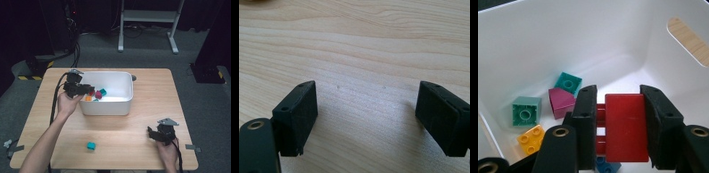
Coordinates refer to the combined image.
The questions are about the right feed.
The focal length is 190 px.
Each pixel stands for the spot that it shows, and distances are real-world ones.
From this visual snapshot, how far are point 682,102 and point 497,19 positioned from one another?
0.264 m

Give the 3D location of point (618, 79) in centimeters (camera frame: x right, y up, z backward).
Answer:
(4.1, 1.1, -31.7)

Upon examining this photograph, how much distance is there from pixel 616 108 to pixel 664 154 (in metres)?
0.032

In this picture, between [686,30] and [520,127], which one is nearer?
[520,127]

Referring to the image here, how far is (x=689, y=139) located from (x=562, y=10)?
0.181 m

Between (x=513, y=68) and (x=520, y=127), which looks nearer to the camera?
(x=513, y=68)

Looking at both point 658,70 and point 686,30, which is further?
point 686,30

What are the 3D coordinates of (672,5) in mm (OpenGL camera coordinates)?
(102, 104, -248)

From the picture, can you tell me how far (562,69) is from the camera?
28.6cm

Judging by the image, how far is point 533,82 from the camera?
0.269m

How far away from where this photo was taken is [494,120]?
235mm

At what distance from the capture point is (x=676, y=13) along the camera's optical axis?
0.249 meters

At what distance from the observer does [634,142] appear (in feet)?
0.304

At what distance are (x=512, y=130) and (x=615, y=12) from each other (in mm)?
205

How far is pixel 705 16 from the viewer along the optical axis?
0.220m

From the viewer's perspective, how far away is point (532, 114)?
0.821 ft

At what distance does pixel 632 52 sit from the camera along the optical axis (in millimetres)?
334
